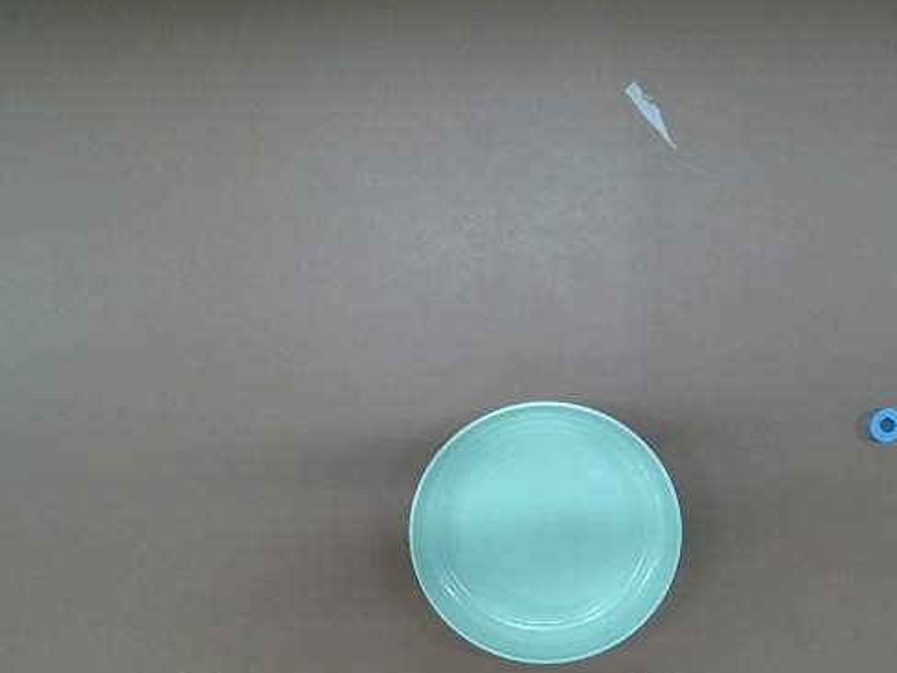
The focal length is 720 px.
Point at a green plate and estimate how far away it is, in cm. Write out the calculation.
Pixel: (546, 523)
Edge pixels: (410, 533), (681, 533)
Apparent size = 681 - 410 = 271 px
Physical size ≈ 19.7 cm
Depth = focal length · physical size / apparent size = 720 · 19.7 / 271 = 52.3 cm
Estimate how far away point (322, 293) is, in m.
0.528
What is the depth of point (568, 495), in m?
0.537
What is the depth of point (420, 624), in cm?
56.2
